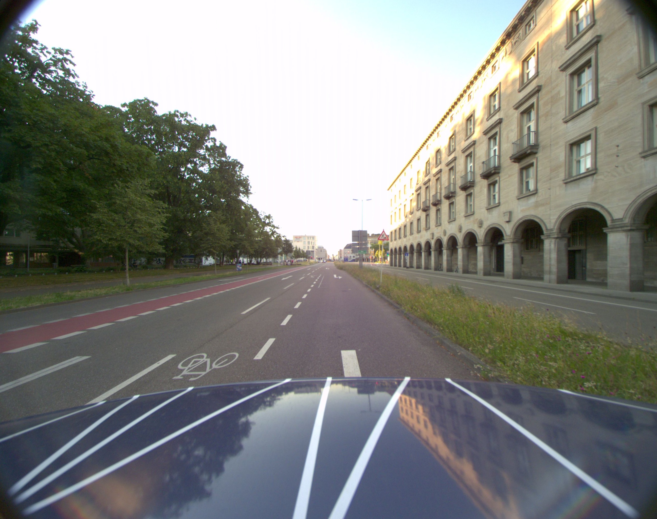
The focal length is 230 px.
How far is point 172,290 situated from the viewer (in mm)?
14676

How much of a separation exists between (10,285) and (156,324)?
1484 centimetres

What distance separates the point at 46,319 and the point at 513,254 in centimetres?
2665

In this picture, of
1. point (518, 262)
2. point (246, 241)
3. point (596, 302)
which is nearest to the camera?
point (596, 302)

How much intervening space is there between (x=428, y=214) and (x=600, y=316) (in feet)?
100

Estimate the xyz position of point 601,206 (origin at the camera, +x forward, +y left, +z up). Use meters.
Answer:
(12.50, -14.74, 3.01)

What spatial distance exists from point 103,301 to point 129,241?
4303mm

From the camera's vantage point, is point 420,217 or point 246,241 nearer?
point 246,241

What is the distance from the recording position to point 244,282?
59.4ft

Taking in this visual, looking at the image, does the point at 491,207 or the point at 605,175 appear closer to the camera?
the point at 605,175

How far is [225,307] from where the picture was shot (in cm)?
854

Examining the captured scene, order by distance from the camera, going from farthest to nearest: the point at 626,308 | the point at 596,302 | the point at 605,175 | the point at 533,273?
the point at 533,273 > the point at 605,175 > the point at 596,302 > the point at 626,308

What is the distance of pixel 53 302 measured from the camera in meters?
9.91

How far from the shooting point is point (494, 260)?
2569 centimetres

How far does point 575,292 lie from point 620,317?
6.59 m

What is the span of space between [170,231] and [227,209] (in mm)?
7141

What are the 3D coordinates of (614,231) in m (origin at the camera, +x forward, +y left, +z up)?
(11.87, -14.63, 1.58)

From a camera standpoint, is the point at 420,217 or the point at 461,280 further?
the point at 420,217

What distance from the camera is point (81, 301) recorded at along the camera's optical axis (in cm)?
1011

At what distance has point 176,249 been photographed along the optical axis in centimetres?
2667

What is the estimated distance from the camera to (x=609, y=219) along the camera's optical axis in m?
12.2

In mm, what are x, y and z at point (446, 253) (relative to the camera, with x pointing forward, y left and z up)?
(29732, -15063, 1126)

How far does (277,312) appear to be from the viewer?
7536 mm
